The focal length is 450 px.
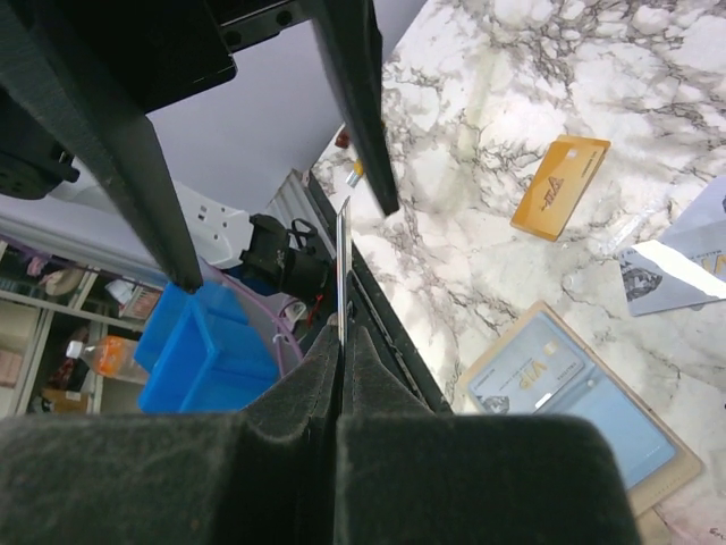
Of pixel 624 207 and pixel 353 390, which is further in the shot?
pixel 624 207

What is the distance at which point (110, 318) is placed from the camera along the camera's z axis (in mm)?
2379

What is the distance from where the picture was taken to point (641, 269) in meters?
0.326

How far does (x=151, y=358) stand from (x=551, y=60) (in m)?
0.789

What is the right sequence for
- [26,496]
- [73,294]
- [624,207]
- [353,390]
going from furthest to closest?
[73,294]
[624,207]
[353,390]
[26,496]

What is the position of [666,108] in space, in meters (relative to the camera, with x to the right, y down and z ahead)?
(0.241, -0.133, 0.353)

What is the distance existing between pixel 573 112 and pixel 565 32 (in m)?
0.106

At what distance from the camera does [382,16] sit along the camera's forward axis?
28.52 inches

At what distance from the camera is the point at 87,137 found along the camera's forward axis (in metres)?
0.112

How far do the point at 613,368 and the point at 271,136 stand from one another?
661mm

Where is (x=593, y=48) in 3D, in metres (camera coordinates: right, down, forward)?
(0.219, -0.217, 0.423)

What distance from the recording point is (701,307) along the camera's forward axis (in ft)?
0.960

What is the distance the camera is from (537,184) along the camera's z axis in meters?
0.420

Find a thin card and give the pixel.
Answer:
(340, 263)

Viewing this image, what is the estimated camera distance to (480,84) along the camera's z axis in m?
0.529

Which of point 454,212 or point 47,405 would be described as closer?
point 454,212

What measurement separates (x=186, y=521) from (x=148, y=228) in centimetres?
10.8

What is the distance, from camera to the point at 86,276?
2270mm
